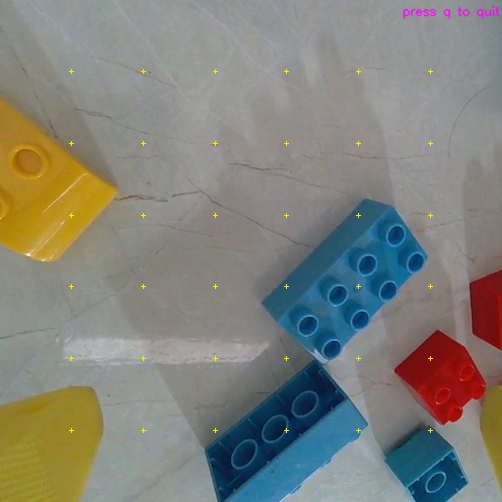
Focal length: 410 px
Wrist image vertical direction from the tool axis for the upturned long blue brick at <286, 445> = Down.
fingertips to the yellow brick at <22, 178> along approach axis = 4.2 centimetres.
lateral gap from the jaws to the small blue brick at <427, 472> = 7.1 centimetres to the right.
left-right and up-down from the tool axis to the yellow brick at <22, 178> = 7.4 centimetres to the left, 4.2 centimetres up.
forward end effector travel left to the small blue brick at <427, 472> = 7.0 centimetres.
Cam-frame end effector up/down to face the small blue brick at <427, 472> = Down.
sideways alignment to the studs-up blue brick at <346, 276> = 2.2 centimetres to the right.
